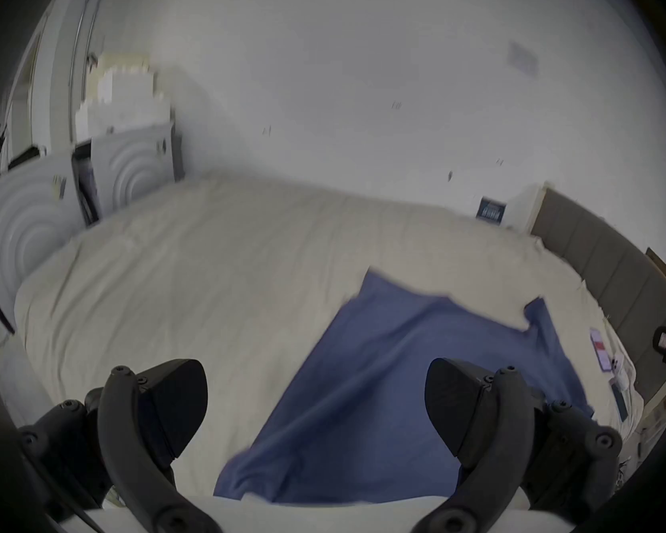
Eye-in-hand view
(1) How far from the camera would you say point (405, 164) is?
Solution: The depth is 101.1 centimetres.
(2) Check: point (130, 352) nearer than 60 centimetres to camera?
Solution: yes
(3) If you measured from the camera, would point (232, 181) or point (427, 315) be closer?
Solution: Closer: point (427, 315)
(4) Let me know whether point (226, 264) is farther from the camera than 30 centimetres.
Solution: yes
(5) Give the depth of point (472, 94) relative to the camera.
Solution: That's 74.5 centimetres.
